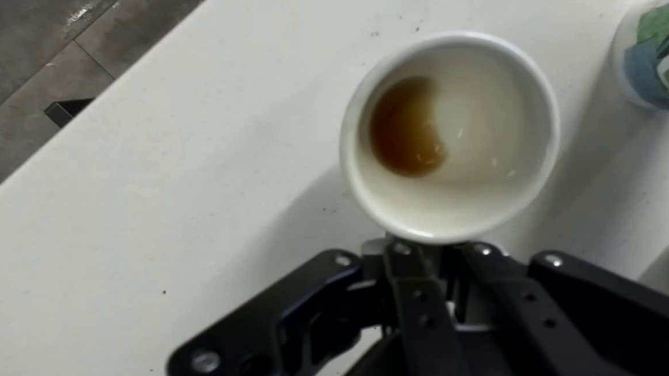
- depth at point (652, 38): 7.8 inches
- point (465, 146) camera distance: 6.1 inches
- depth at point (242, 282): 7.9 inches
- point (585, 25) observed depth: 8.4 inches
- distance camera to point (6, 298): 7.0 inches
